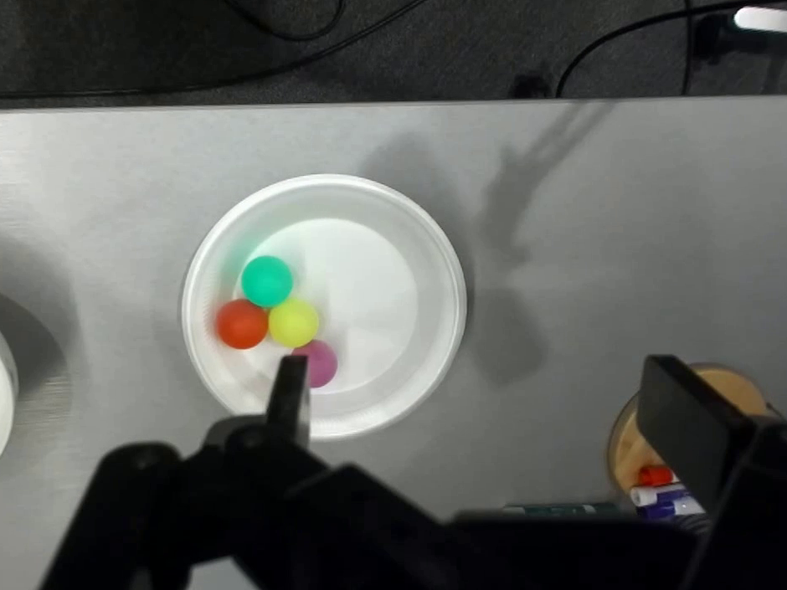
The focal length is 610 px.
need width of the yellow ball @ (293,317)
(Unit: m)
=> around 0.039 m
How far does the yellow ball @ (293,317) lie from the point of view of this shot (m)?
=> around 0.470 m
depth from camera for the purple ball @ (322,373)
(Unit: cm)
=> around 48.3 cm
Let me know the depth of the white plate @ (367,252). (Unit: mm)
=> around 491 mm
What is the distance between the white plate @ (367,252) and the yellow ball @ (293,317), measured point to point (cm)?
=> around 8.0 cm
